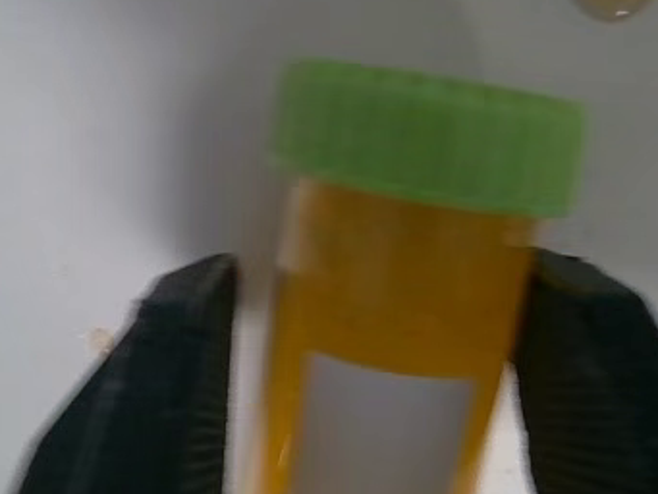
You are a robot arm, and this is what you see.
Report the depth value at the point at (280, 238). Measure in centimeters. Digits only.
10.4
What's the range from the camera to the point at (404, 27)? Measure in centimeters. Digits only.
9.7
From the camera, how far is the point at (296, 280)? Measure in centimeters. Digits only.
9.0
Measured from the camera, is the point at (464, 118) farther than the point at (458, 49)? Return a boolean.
false
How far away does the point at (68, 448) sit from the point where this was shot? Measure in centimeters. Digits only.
6.6
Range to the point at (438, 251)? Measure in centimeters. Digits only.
8.1
